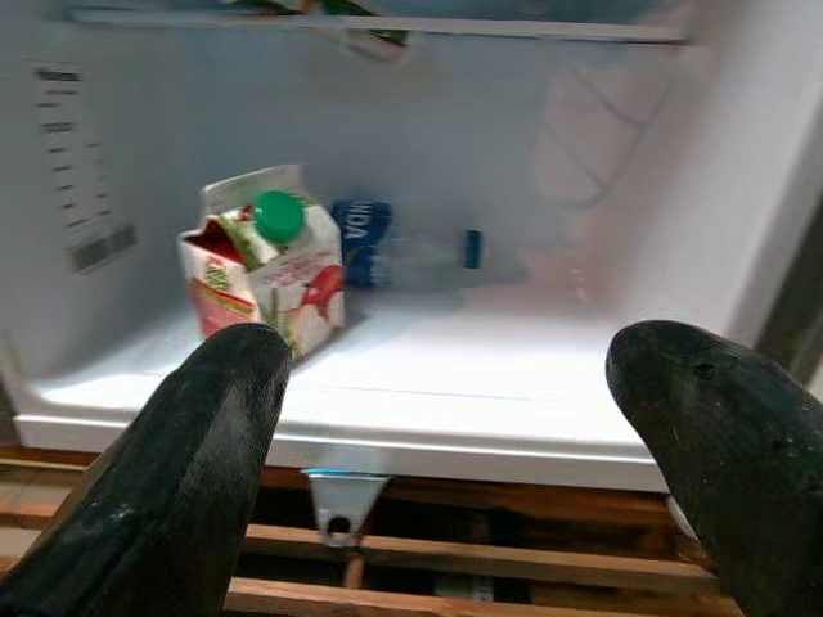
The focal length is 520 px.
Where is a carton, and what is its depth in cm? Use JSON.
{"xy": [265, 273], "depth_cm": 28.2}
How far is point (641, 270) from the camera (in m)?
0.332
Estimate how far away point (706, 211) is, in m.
0.260
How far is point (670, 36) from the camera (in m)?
0.290
